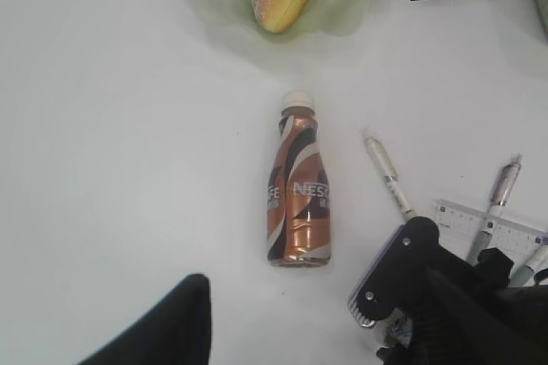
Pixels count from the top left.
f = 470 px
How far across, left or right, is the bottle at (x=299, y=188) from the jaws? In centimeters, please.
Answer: 1.0cm to the left.
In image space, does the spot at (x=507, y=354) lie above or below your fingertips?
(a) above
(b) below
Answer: b
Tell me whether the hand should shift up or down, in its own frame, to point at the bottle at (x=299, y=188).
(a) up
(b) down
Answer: b
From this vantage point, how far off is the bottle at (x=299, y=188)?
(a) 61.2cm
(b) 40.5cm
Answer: b
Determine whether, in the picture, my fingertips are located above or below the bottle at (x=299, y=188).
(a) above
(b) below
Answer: b
